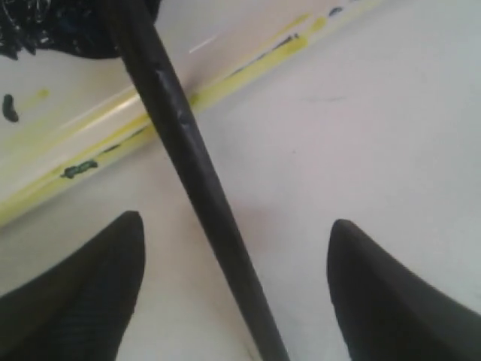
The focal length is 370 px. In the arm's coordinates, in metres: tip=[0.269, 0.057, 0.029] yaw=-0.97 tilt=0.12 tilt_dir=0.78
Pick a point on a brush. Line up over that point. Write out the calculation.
Brush: at (172, 127)
Where the gripper would land: (237, 260)
Error right in the image ≈ -0.016 m
Error up in the image ≈ 0.045 m
Image right, in the arm's axes = (cos(yaw), sin(yaw)) = (cos(-0.97), sin(-0.97)) = (0.565, -0.825)
Image up, in the arm's axes = (-sin(yaw), cos(yaw)) = (0.825, 0.565)
Move = error right × image right + error up × image up = -0.016 × (0.565, -0.825) + 0.045 × (0.825, 0.565) = (0.028, 0.039) m
New position = tip + move = (0.269, 0.057) + (0.028, 0.039) = (0.297, 0.096) m
Length of the move = √(0.028² + 0.039²) = 0.048 m
Already lined up (within 0.02 m)? 0.048 ≥ 0.02, so no
